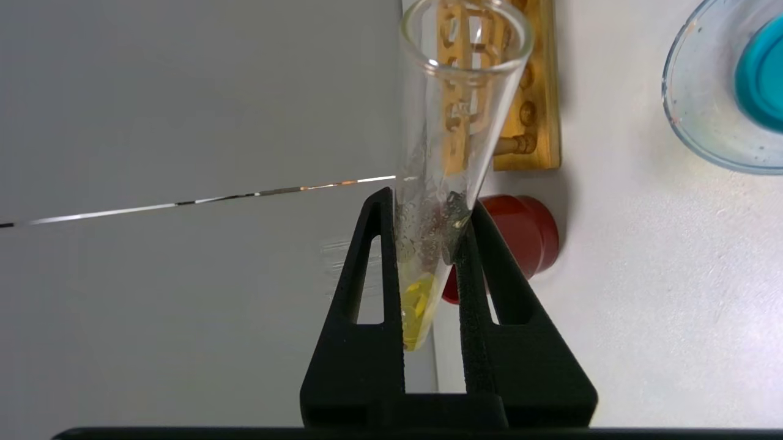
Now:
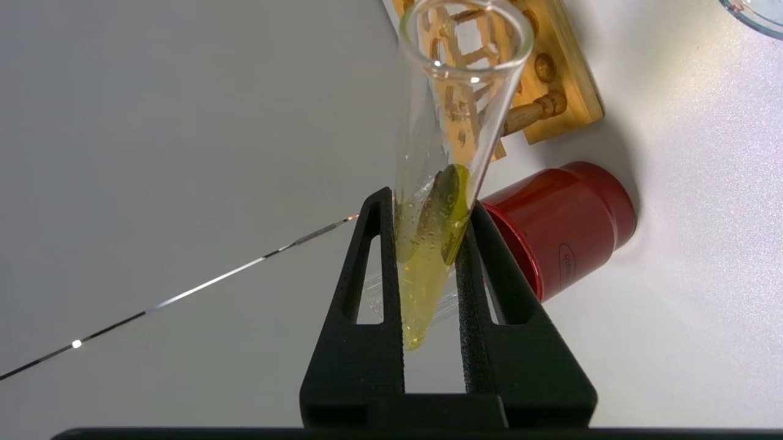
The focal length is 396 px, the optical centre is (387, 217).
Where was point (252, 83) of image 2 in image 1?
[264, 32]
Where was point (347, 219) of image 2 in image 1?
[313, 186]
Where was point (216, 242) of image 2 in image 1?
[183, 170]
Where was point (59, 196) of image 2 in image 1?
[31, 71]
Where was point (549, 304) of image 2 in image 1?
hidden
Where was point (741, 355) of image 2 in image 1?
[599, 373]
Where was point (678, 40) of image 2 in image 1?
[629, 127]
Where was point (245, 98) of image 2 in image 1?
[253, 43]
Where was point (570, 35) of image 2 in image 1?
[554, 95]
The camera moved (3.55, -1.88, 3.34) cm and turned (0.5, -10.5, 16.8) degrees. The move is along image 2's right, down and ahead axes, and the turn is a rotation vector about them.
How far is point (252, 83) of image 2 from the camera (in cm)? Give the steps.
Same point in image 1: (264, 32)
Lens distortion: small
Corrected for the turn = (264, 32) rotated by (-0.5, 10.5, -16.8) degrees = (295, 76)
Parallax in x = 295 − 252 = 43 px
Pixels from centre = 295 − 387 = -92 px
Depth = (focal length × move right − pixels from centre × move ahead) / parallax = (396 × 3.55 − (-92) × 3.34) / 43 = (1405.8 − (-307.28)) / 43 = 1713.08 / 43 = 39.8 cm
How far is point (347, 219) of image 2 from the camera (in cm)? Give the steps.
Same point in image 1: (313, 186)
Lens distortion: small
Corrected for the turn = (313, 186) rotated by (-0.5, 10.5, -16.8) degrees = (380, 202)
Parallax in x = 380 − 347 = 33 px
Pixels from centre = 380 − 387 = -7 px
Depth = (focal length × move right − pixels from centre × move ahead) / parallax = (396 × 3.55 − (-7) × 3.34) / 33 = (1405.8 − (-23.38)) / 33 = 1429.18 / 33 = 43.3 cm
